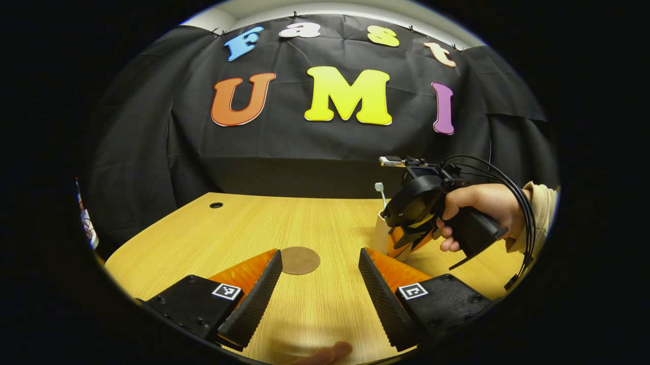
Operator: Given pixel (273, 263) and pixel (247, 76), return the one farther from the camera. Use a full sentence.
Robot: Of pixel (273, 263) and pixel (247, 76), the one farther from the camera is pixel (247, 76).
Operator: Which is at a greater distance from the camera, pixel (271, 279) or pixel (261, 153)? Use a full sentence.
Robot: When pixel (271, 279) and pixel (261, 153) are compared by camera distance, the farther is pixel (261, 153).
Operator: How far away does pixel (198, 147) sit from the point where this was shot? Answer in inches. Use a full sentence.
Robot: Pixel (198, 147) is at a depth of 20.6 inches.
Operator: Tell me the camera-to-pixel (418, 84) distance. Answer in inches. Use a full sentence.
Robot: Pixel (418, 84) appears at a camera distance of 20.0 inches.
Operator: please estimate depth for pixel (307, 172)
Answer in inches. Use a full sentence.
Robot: The distance between the lens and pixel (307, 172) is 24.2 inches.
